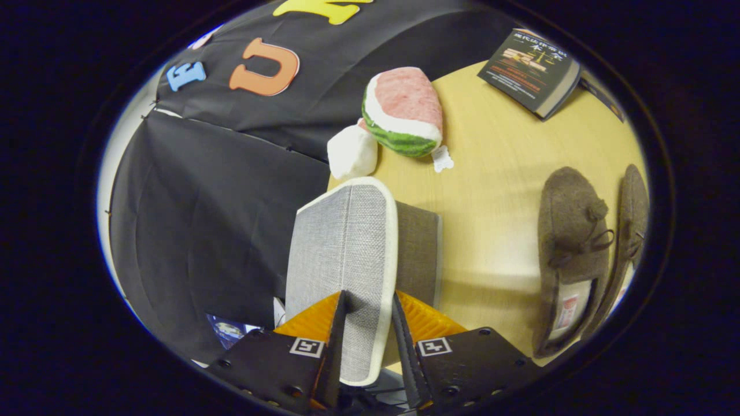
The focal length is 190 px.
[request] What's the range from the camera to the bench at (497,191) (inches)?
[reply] 8.8 in
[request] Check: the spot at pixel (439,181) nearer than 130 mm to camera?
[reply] No
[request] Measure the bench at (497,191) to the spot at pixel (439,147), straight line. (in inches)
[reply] 5.9 in
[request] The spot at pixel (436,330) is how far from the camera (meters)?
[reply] 0.077 m
